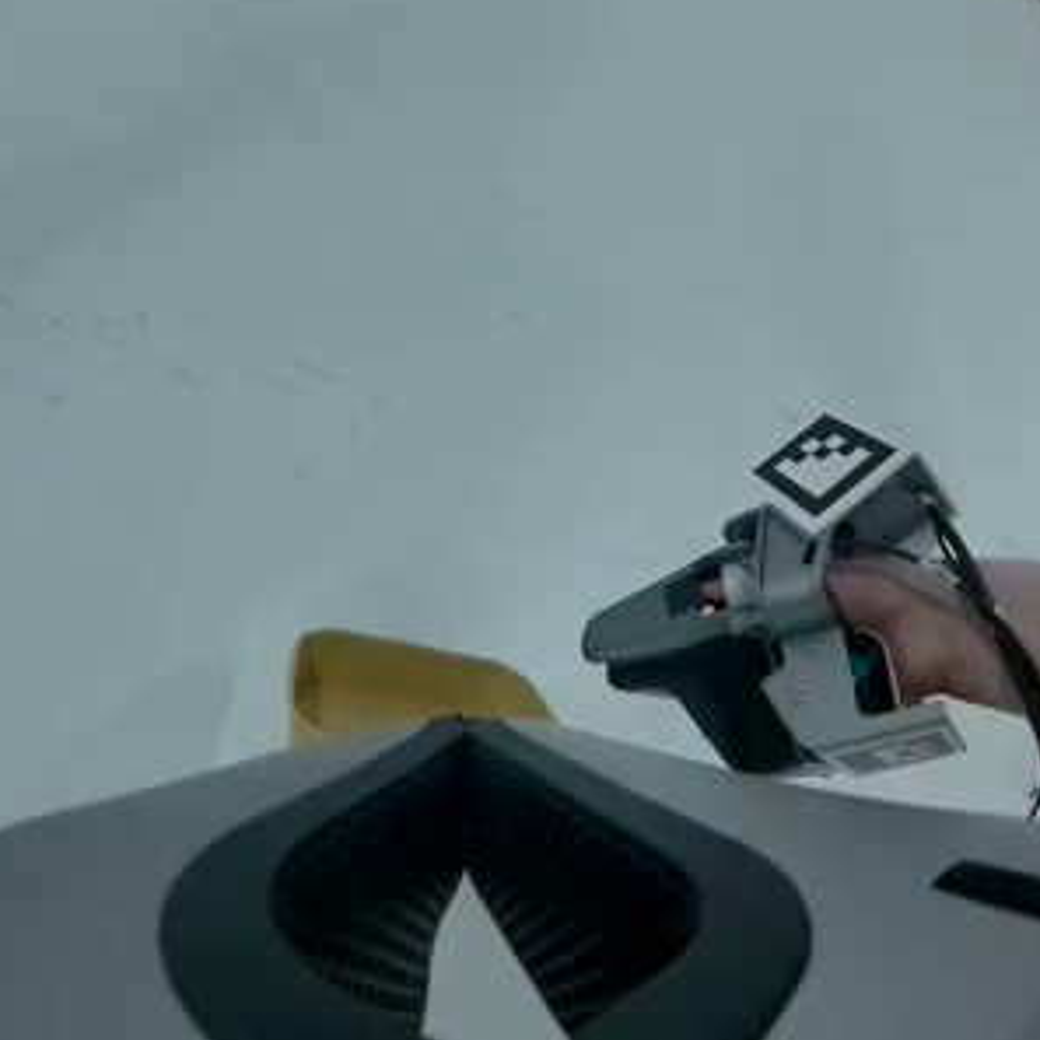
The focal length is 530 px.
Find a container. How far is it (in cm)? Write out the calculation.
Pixel: (397, 684)
Edges: (288, 688), (534, 688)
Apparent size = 534 − 288 = 246 px
Physical size ≈ 17.6 cm
Distance = focal length × physical size ÷ apparent size = 530 × 17.6 ÷ 246 = 37.9 cm
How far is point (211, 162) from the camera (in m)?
0.304
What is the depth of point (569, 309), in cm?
38.9
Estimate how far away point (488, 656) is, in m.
0.433
